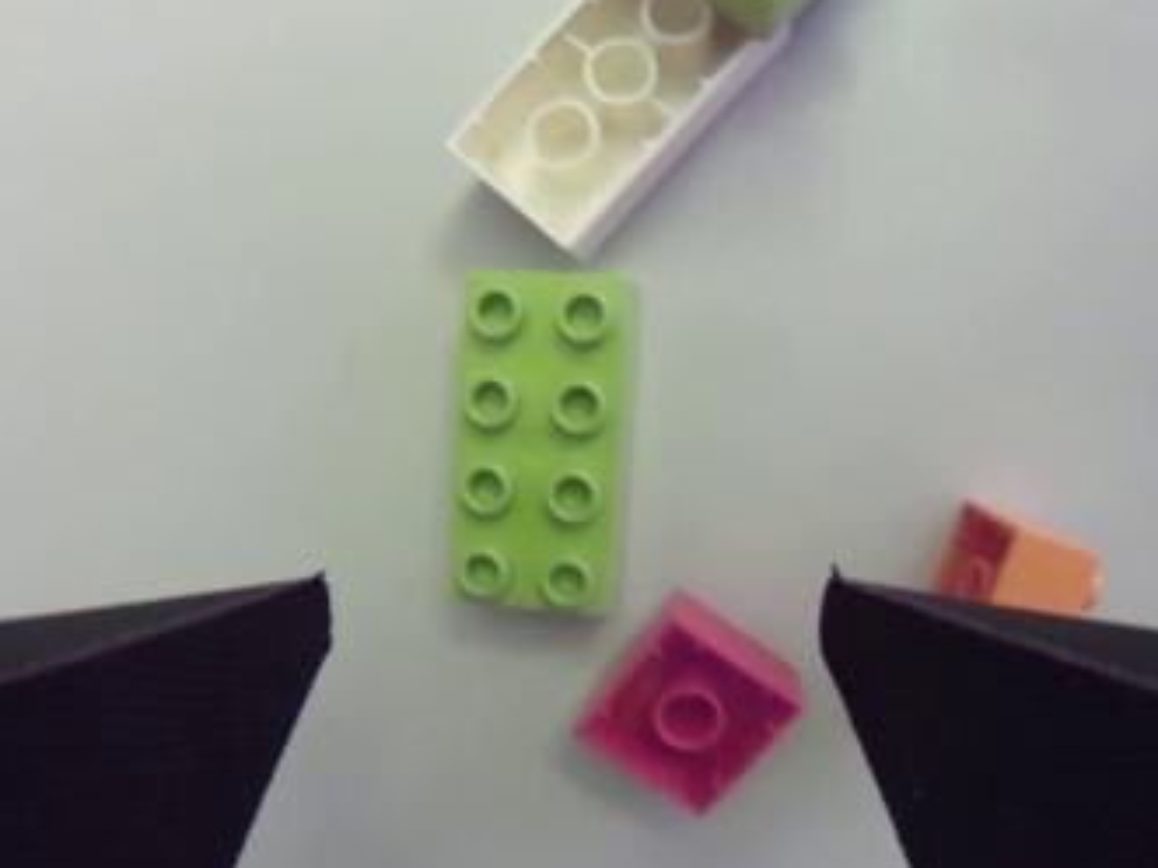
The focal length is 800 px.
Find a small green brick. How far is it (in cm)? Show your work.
Position in the image: (547, 327)
Edges: (530, 607), (550, 275)
Apparent size = sqrt((550 - 530)^2 + (607 - 275)^2) = 333 px
True size ≈ 6.1 cm
Depth = focal length * true size / apparent size = 800 * 6.1 / 333 = 14.7 cm
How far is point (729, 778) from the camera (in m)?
0.14
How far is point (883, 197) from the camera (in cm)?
14.9
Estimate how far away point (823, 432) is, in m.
0.15
